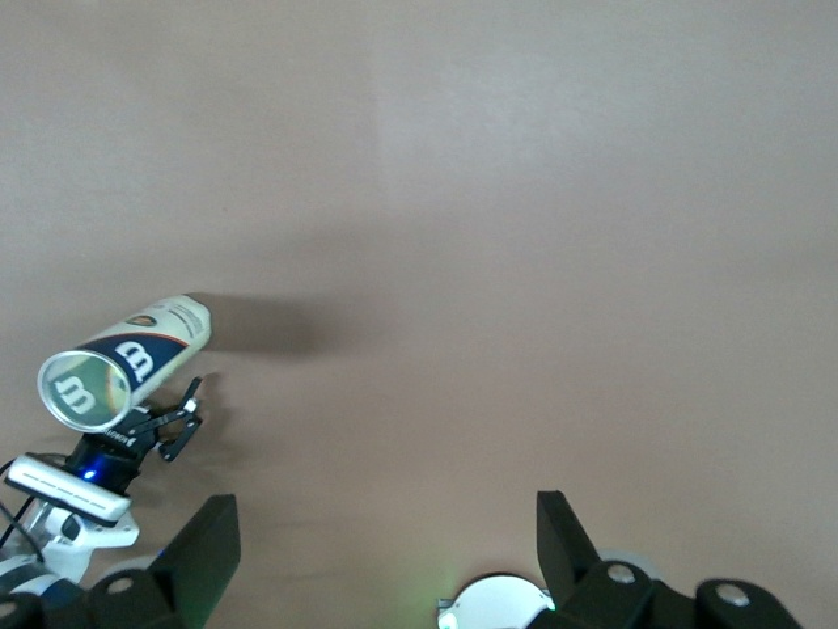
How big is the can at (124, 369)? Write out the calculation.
Actual size ~ 19.4 cm
Endpoints: (48, 409), (210, 325)
Size in the image = sqrt((210 - 48)**2 + (409 - 325)**2) = 182 px
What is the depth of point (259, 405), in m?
0.660
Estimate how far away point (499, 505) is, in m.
0.713
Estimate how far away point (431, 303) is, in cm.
62.5
